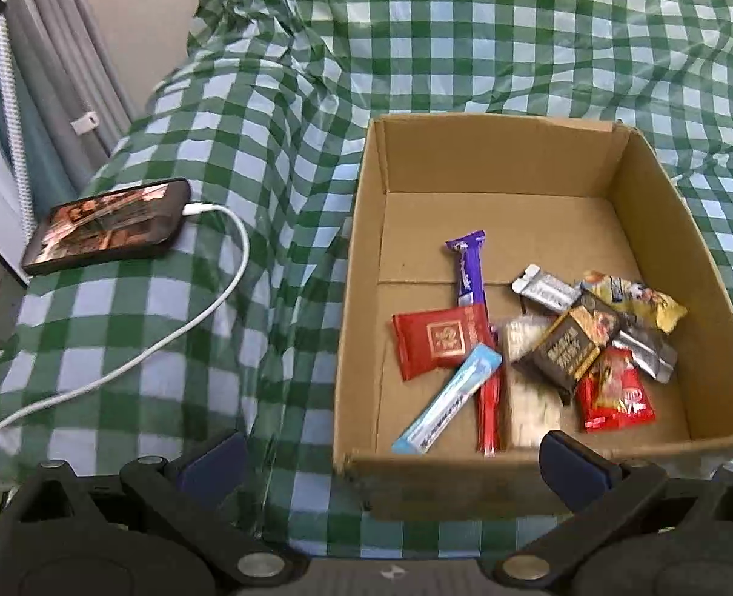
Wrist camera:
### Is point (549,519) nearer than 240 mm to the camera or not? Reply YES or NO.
NO

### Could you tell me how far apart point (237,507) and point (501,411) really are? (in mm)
Looks like 216 mm.

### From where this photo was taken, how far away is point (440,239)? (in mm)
Its depth is about 451 mm.

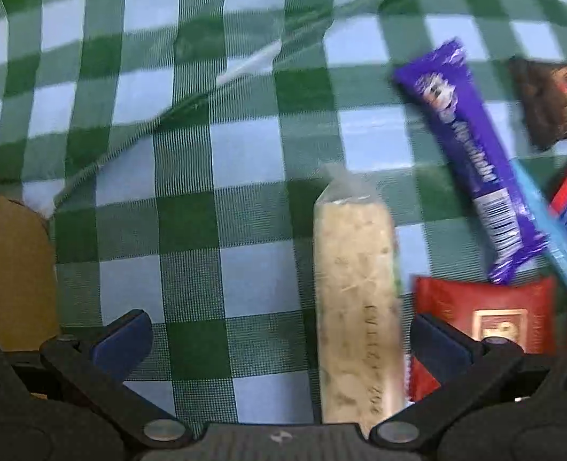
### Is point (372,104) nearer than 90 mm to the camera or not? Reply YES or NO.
NO

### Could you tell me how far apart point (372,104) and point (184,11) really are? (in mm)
Looks like 112 mm.

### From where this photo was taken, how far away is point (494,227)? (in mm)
Its depth is about 159 mm.

